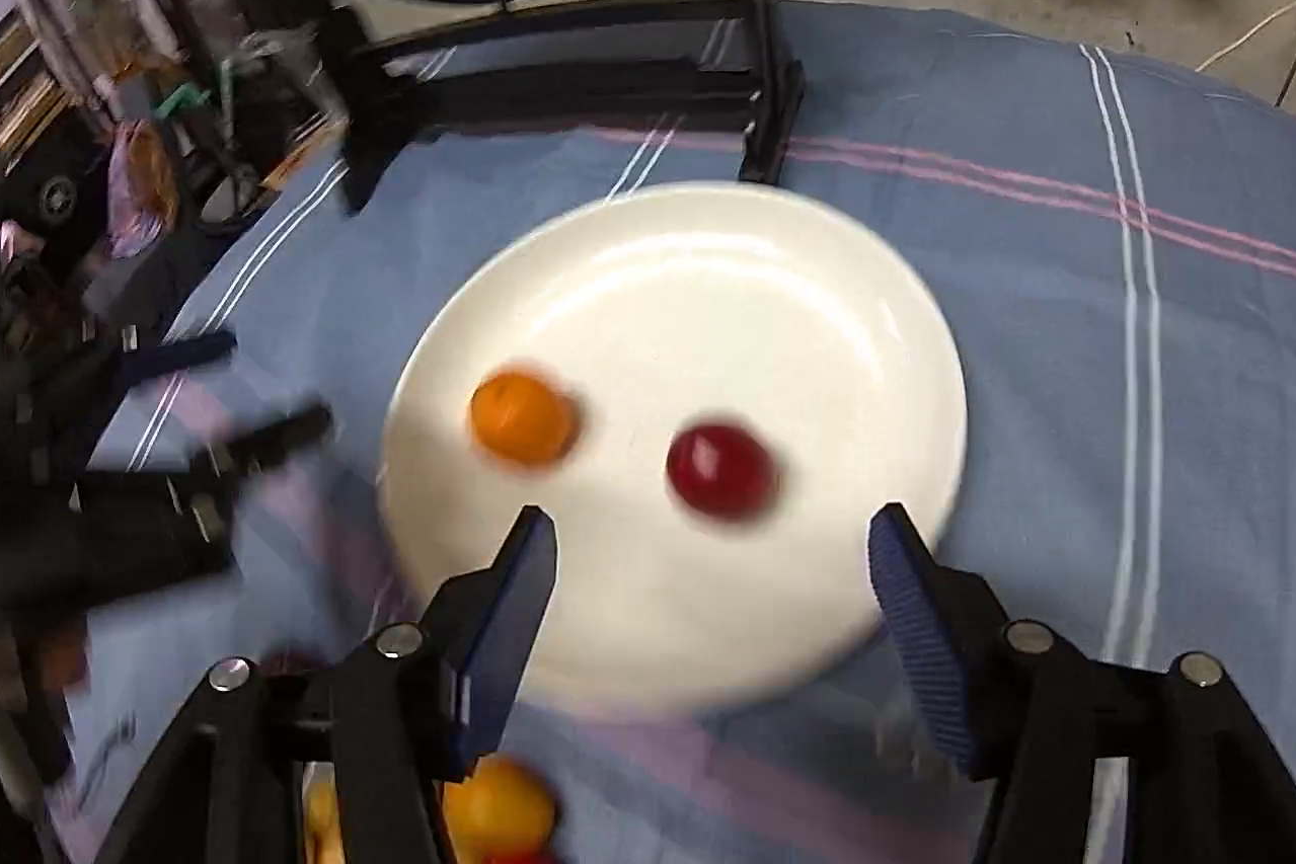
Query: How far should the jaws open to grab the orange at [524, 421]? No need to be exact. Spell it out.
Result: Five centimetres
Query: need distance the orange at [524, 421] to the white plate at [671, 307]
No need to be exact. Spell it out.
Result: Ten centimetres
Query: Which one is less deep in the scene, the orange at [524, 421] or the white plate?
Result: The orange
